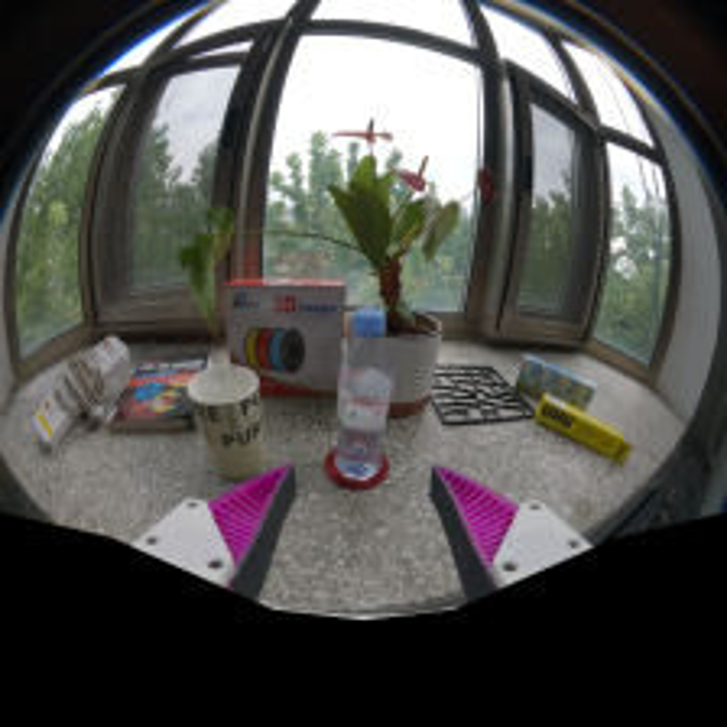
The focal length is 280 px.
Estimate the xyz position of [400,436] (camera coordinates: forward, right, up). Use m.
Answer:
(0.451, 0.060, -0.121)

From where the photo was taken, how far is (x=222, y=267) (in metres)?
0.608

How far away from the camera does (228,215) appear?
39.3 cm

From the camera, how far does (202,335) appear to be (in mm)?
741

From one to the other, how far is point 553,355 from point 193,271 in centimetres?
110.9

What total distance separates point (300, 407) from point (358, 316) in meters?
0.278

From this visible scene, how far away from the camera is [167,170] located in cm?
51.8

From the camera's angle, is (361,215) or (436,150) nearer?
(361,215)

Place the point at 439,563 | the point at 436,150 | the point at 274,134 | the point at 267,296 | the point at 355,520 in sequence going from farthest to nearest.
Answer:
the point at 436,150 > the point at 274,134 > the point at 267,296 > the point at 355,520 > the point at 439,563

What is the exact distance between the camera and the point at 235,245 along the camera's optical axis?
59.7cm

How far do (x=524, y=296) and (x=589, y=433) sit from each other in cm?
61.3

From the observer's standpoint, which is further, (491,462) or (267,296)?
(267,296)

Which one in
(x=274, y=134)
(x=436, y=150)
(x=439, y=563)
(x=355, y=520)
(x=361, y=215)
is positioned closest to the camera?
(x=439, y=563)

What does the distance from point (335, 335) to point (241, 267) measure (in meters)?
0.397

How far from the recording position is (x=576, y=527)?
25.7 centimetres

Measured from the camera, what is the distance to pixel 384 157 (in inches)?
25.26

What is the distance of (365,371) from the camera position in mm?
285

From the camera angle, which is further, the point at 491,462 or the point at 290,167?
the point at 290,167

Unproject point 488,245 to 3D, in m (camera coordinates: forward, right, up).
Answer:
(0.784, 0.394, 0.373)

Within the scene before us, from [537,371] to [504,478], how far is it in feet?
1.045

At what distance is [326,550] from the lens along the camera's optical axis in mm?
256

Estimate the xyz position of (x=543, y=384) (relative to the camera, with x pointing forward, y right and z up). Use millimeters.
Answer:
(564, 418, -51)

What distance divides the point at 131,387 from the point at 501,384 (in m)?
0.837
